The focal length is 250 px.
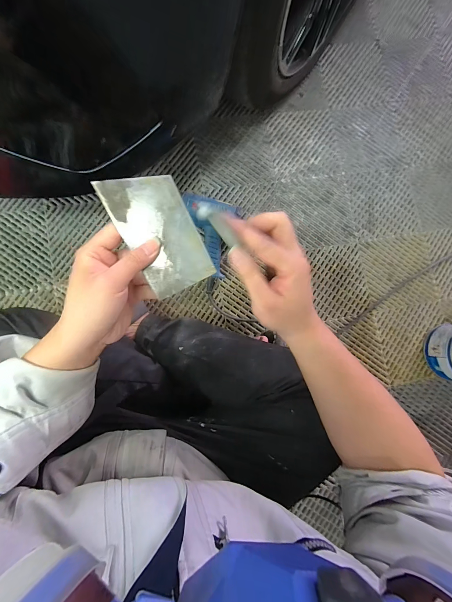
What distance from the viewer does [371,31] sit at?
2.458 feet

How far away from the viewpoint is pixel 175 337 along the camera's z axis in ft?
1.806

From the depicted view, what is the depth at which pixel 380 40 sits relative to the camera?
2.468ft

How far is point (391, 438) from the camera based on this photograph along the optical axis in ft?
0.947

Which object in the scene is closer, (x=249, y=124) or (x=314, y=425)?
(x=314, y=425)

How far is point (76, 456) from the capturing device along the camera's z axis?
0.325 meters

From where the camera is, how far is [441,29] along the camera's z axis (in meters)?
0.742

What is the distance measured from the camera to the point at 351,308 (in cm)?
70.9

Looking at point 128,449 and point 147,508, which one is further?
point 128,449

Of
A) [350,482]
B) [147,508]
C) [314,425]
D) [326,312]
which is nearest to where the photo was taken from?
[147,508]

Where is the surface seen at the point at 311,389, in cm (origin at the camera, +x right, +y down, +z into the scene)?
(11.2, 11.6, 33.1)

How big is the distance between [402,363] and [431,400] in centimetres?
12.0

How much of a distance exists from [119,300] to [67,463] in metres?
0.234

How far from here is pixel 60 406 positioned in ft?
0.916

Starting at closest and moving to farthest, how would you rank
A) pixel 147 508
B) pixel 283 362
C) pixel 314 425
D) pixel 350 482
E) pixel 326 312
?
1. pixel 147 508
2. pixel 350 482
3. pixel 314 425
4. pixel 283 362
5. pixel 326 312

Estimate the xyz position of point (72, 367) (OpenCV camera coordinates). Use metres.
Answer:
(-0.168, 0.074, 0.277)

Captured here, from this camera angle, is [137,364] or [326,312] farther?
[326,312]

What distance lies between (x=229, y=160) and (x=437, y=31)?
0.731 m

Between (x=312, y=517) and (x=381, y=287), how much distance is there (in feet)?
1.936

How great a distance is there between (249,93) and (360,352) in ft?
2.234

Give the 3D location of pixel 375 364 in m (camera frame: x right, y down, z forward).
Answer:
(0.415, 0.177, 0.703)

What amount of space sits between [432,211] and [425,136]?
224mm

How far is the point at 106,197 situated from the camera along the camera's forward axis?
0.269 meters
